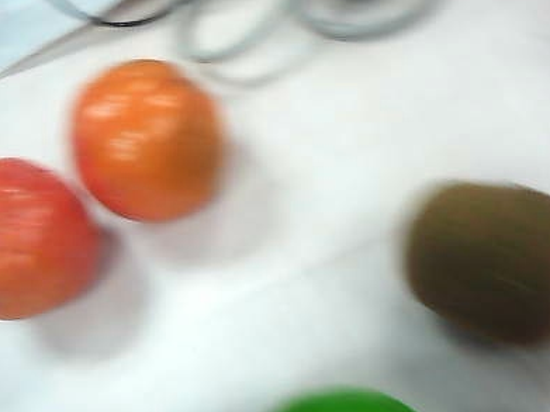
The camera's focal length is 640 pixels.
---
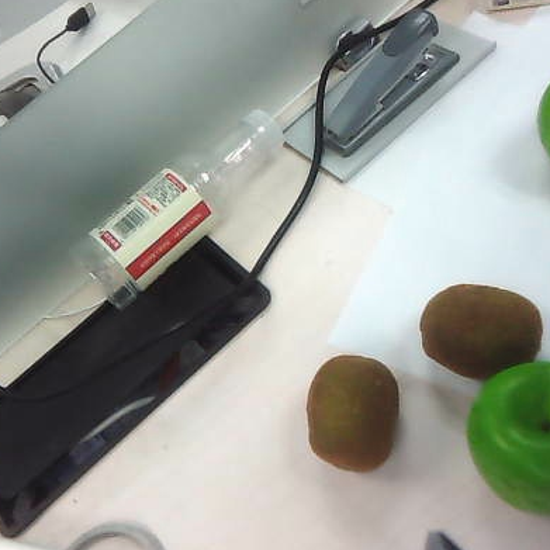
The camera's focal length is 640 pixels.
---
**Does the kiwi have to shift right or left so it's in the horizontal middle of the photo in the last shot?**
Left

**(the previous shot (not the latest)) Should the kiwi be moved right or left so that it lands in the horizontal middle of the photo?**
Left

